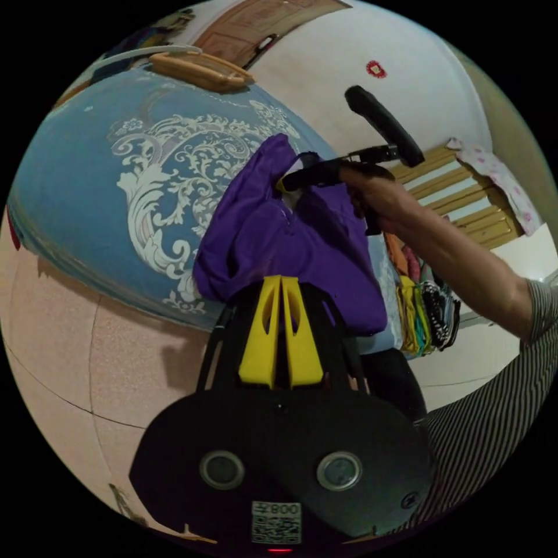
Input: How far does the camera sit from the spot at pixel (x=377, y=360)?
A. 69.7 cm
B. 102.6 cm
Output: A.
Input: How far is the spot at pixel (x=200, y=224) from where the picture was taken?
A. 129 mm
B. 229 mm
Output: B.
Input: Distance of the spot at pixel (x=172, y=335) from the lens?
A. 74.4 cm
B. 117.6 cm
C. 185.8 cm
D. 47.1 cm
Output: A.
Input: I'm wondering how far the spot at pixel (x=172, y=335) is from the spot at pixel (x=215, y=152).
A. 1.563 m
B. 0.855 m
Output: B.
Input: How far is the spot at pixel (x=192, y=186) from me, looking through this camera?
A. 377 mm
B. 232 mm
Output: B.
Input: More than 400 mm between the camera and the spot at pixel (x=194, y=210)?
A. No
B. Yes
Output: A.
